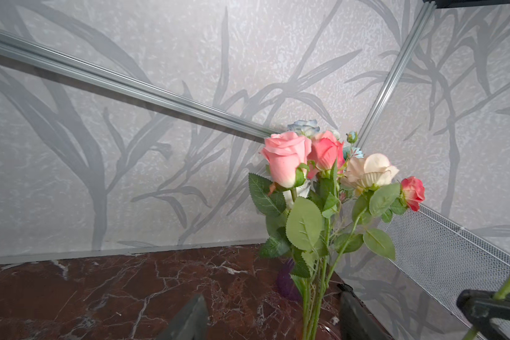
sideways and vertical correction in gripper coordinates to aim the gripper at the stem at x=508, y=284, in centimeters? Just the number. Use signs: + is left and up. (-17.8, -4.4)
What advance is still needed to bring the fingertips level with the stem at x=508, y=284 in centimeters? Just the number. 4.5
